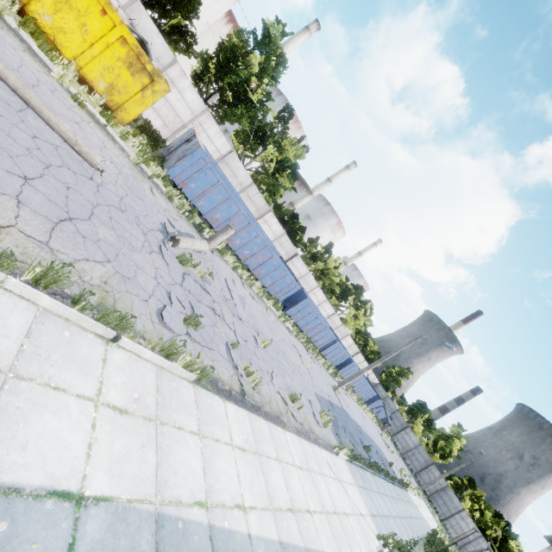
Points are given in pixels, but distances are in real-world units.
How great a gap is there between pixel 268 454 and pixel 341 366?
1009 inches

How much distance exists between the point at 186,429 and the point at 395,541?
11202 millimetres

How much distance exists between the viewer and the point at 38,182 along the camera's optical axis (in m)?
4.90

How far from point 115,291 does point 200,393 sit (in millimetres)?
2561

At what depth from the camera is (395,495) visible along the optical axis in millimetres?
18500

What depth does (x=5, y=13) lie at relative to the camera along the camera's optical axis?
293 inches

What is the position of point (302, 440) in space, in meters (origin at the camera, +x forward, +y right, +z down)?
(9.04, 0.86, 5.38)

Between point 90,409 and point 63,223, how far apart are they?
331 centimetres

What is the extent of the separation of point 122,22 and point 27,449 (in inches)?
502

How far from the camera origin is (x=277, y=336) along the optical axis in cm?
1484

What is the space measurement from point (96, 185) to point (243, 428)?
672cm

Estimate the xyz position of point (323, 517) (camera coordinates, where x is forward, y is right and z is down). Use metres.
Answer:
(7.11, 1.21, 6.21)

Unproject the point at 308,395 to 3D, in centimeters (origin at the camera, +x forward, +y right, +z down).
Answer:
(1332, 156, 577)

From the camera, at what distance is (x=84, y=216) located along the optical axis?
18.2ft

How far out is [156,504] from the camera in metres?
3.35

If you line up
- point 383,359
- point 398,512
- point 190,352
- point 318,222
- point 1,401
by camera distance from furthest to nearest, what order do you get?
point 318,222, point 383,359, point 398,512, point 190,352, point 1,401

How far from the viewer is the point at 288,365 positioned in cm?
1334

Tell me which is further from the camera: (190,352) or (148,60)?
(148,60)

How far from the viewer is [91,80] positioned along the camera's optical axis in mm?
10125

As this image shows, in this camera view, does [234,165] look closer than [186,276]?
No

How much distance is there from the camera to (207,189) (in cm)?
1409

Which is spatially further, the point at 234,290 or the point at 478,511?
the point at 478,511

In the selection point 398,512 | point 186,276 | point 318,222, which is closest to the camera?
point 186,276
